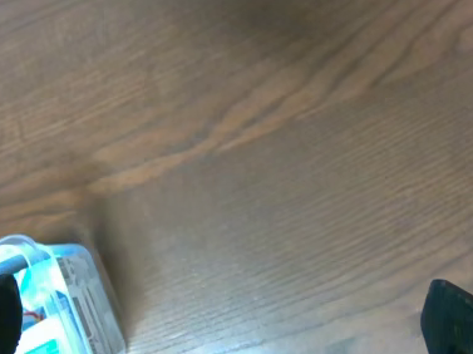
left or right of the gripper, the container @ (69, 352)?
left

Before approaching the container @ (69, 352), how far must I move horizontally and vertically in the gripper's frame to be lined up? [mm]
left: 110 millimeters; down: 175 millimeters

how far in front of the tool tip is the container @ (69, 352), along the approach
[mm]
about 136 millimeters

